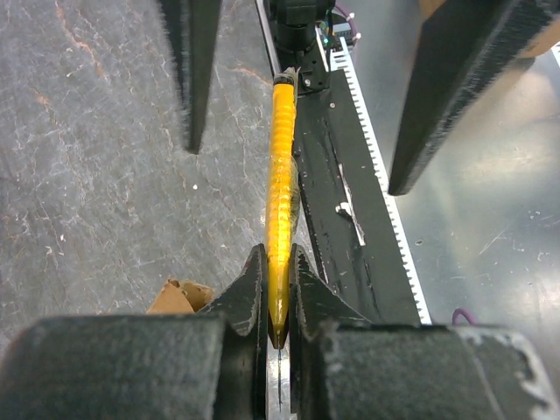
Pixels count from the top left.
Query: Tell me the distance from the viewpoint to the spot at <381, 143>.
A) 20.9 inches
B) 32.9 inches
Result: A)
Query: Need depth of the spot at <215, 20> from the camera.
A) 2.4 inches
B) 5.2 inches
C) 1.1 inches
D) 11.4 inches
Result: B)
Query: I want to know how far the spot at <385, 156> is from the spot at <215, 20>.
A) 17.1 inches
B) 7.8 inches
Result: A)
